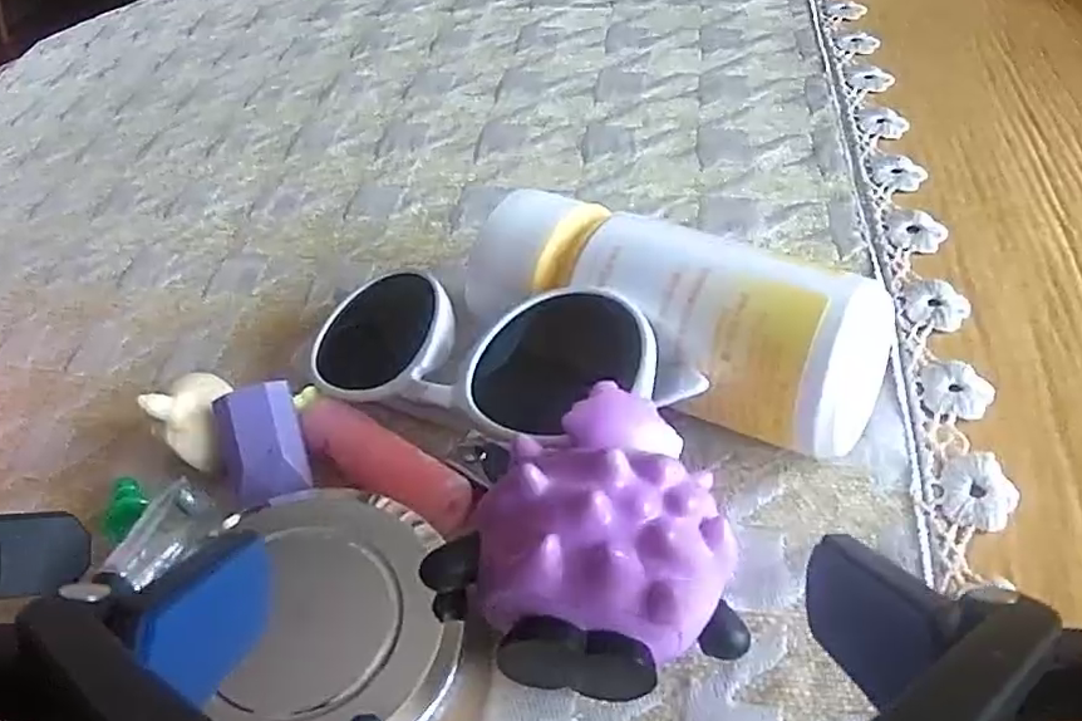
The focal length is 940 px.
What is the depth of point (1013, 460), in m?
0.214
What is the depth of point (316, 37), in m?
0.473
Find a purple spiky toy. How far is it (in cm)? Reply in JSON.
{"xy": [601, 554], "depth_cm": 16.4}
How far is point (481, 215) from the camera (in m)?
0.326
